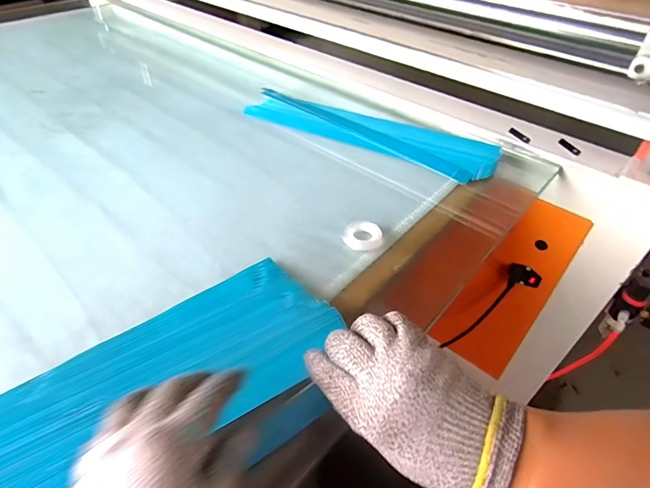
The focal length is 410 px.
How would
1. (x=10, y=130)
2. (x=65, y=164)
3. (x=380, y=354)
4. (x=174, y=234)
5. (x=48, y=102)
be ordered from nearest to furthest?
(x=380, y=354)
(x=174, y=234)
(x=65, y=164)
(x=10, y=130)
(x=48, y=102)

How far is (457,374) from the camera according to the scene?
258mm

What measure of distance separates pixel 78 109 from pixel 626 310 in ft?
3.26

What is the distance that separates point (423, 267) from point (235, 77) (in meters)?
0.53

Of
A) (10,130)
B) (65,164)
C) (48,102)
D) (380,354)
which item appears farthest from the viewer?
(48,102)

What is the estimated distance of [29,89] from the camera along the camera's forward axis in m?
0.76

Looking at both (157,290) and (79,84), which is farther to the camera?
(79,84)

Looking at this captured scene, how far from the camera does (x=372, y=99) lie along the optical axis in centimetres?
80.1

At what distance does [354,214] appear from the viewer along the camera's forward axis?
515mm

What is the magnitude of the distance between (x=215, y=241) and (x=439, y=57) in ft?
1.70

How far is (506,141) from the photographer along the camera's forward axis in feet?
2.15

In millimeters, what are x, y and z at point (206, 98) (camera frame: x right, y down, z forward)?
(-215, -264, 752)

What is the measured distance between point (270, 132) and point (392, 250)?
31.5 cm

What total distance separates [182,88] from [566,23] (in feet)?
2.11

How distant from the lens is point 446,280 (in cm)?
79.3

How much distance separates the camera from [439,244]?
0.78 meters

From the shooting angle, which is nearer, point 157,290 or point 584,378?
point 157,290

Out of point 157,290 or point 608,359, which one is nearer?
point 157,290

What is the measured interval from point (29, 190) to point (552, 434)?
62.4 cm

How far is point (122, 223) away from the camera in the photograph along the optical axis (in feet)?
1.63

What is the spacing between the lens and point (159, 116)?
2.311 ft

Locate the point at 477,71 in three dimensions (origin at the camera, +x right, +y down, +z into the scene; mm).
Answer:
(257, -289, 680)

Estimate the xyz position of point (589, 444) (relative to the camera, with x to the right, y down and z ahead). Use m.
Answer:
(0.166, 0.125, 0.251)
